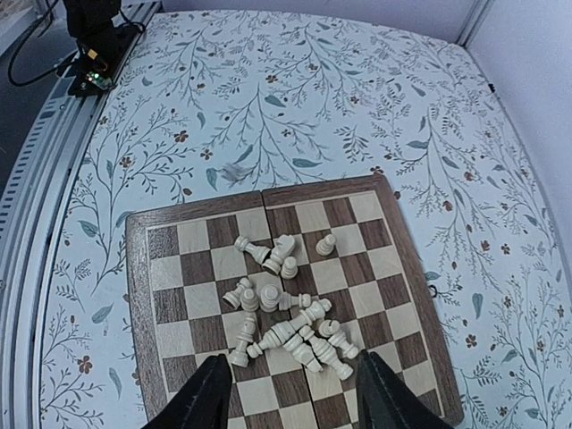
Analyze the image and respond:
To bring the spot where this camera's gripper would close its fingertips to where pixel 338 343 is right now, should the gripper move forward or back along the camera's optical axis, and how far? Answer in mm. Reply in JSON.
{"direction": "forward", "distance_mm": 143}

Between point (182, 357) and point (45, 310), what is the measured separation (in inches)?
6.87

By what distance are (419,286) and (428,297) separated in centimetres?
1.5

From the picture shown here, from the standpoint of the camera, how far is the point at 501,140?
1.428 feet

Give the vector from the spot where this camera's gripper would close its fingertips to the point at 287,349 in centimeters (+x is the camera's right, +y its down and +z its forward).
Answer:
(-0.2, 5.9, 13.8)

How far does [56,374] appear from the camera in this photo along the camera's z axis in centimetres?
21.9

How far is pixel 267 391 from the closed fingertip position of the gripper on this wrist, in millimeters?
165

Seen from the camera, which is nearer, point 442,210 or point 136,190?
point 136,190

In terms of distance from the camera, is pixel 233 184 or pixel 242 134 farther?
pixel 242 134

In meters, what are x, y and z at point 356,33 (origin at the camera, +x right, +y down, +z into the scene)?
(0.135, -0.351, 0.518)

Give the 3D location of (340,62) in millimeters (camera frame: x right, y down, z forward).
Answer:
(88, -251, 463)

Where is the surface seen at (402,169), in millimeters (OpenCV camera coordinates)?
(149, -56, 374)

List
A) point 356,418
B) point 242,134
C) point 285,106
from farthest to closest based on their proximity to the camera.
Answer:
1. point 285,106
2. point 242,134
3. point 356,418

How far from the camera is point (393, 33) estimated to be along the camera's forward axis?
540 mm

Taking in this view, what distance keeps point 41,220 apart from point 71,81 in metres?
0.258

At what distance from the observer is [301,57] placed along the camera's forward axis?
1.497 ft

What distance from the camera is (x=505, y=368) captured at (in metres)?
0.267

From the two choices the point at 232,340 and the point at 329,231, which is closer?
the point at 232,340

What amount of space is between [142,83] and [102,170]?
161mm

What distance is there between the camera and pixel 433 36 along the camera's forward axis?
61.8 cm

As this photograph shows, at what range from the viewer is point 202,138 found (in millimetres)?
362

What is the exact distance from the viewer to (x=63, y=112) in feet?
1.187

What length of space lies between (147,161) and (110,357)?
0.741 feet

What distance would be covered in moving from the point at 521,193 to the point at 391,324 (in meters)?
0.333

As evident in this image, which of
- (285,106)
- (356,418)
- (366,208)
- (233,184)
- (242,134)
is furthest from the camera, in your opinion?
(285,106)

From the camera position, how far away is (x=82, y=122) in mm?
357

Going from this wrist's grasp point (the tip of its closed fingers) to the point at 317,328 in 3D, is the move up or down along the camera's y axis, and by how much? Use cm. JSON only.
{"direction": "down", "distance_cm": 4.8}
